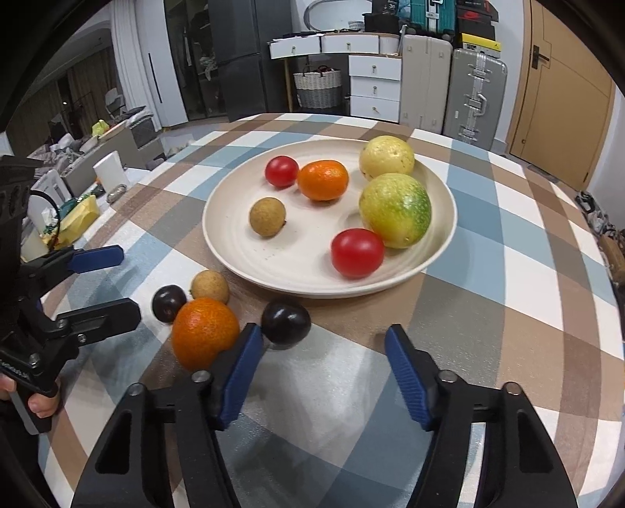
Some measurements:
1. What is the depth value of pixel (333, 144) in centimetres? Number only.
24.7
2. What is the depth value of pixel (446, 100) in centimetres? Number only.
111.5
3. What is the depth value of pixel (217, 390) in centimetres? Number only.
6.8
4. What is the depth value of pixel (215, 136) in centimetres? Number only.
39.1
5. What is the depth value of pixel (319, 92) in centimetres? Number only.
145.8
